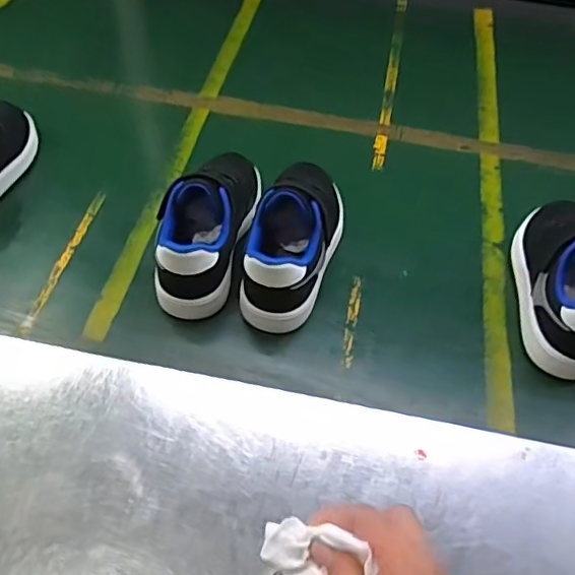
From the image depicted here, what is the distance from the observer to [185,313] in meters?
0.499

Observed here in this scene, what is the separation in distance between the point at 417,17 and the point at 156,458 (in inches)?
29.00

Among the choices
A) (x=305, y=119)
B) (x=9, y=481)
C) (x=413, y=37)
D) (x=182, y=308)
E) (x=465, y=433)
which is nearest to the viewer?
(x=9, y=481)

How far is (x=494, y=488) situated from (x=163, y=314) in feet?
1.009

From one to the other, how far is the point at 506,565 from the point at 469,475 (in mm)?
60

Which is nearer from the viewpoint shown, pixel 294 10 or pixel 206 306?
pixel 206 306

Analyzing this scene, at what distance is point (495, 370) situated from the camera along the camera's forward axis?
1.621 ft

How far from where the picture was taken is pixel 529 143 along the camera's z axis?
68.6cm

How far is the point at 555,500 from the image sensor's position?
1.302ft

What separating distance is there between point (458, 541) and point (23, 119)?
1.947 feet

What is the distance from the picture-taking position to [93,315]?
51.0cm

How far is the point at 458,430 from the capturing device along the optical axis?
436 millimetres

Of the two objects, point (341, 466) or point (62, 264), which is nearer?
point (341, 466)

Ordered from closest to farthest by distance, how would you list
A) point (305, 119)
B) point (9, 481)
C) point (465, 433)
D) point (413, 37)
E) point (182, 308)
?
point (9, 481) < point (465, 433) < point (182, 308) < point (305, 119) < point (413, 37)

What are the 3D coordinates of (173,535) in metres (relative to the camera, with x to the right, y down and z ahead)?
(-0.076, 0.164, 0.376)

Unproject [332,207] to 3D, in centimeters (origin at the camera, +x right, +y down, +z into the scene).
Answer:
(4.5, -7.9, 56.1)

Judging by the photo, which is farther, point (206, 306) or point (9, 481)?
point (206, 306)

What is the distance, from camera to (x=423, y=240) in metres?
0.579

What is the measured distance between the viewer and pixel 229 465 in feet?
1.321

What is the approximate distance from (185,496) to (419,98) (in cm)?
58.5

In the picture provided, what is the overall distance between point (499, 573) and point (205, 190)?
35.8 cm

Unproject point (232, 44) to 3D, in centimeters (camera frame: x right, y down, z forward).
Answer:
(-7.5, -32.9, 76.7)

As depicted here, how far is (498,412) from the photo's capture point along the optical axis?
1.531ft
